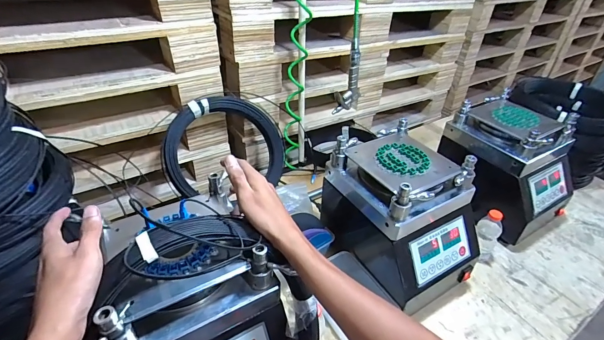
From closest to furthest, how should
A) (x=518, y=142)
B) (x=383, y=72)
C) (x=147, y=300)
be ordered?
1. (x=147, y=300)
2. (x=518, y=142)
3. (x=383, y=72)

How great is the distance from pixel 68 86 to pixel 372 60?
0.943m

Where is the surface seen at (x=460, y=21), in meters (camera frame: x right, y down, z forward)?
(0.665, -0.622, 1.330)

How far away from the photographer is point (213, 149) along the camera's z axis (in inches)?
39.99

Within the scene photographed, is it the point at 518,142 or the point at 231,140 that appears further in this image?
the point at 231,140

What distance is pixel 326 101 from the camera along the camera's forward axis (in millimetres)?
1164

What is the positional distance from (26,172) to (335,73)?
3.067ft

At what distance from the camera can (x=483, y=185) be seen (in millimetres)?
937

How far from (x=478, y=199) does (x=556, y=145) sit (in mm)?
251

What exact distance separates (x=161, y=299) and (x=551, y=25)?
8.919 feet

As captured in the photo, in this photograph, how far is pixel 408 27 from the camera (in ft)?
4.813

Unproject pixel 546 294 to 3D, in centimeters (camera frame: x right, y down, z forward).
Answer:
(56.5, 28.8, 74.0)

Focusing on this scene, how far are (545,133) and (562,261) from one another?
0.339 meters

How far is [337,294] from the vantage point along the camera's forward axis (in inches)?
14.68

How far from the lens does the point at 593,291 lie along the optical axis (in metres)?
0.751

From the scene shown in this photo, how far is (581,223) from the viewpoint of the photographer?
37.24 inches

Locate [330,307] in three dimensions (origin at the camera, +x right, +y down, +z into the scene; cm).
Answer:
(3.3, 15.8, 37.4)

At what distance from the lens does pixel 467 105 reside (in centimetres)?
81.8

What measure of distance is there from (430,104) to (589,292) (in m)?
0.992

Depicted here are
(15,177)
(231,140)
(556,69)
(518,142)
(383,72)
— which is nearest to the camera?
(15,177)

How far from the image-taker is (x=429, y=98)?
4.953 feet

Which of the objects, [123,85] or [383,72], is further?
[383,72]

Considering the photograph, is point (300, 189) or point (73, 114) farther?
point (73, 114)
